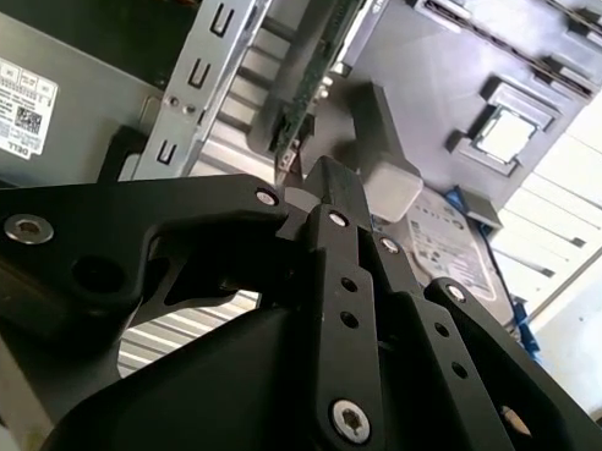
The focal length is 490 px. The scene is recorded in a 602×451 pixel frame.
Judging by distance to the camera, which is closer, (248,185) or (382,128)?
(248,185)

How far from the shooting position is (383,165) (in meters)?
0.23

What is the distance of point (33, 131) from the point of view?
0.702 feet

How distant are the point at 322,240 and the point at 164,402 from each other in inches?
2.08

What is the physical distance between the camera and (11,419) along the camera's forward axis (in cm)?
6.7

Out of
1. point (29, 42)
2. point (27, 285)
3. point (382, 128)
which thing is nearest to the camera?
point (27, 285)

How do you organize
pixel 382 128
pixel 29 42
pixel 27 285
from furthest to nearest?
pixel 382 128 → pixel 29 42 → pixel 27 285

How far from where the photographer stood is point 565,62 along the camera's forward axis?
330mm

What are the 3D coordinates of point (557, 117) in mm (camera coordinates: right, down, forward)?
(190, -80, 348)

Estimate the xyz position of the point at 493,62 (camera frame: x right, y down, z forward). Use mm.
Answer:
(136, -115, 332)

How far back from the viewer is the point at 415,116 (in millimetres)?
357

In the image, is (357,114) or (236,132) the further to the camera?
(236,132)

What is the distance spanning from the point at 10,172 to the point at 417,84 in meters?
0.26

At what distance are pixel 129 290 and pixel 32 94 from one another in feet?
0.57

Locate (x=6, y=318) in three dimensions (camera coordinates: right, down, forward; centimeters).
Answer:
(-4.1, 1.3, 6.8)

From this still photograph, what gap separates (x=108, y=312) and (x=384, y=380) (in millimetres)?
47

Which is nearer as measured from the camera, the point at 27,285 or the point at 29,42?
the point at 27,285

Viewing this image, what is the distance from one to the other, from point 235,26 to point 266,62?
0.18m

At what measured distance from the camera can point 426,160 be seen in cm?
37.7

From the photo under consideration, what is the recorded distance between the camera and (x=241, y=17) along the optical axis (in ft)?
0.55

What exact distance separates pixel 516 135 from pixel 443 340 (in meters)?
0.31

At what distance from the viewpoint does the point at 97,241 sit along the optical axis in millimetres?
77

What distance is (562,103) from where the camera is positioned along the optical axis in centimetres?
34.5
